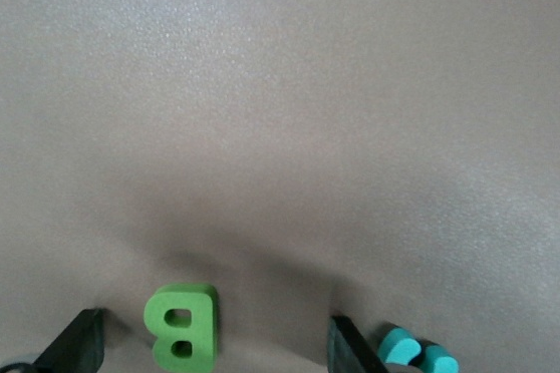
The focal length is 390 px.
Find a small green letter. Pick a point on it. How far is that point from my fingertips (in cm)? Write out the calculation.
Where the fingertips would meet: at (217, 331), depth ≈ 16.4 cm
Small green letter: at (180, 315), depth ≈ 14.1 cm
Ahead = object depth − fingertip depth = 14.1 − 16.4 = -2.3 cm
Right of the fingertips ≈ -1.2 cm
Down from the fingertips ≈ -1.5 cm
Straight-line distance = √(ahead² + right² + down²) = √((-2.3)² + (-1.2)² + (-1.5)²) = 3.0 cm
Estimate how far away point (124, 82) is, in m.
0.133
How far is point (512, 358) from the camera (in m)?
0.139
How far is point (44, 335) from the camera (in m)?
0.148
